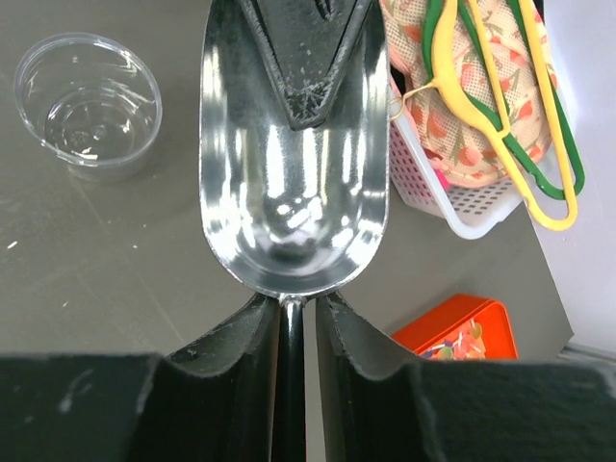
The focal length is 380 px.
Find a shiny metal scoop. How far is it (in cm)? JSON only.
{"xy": [294, 201], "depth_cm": 12.6}
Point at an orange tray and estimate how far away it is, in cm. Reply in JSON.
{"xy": [426, 331], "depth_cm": 45.6}
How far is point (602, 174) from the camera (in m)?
0.485
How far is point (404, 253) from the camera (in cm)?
48.3
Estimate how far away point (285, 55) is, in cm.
12.1
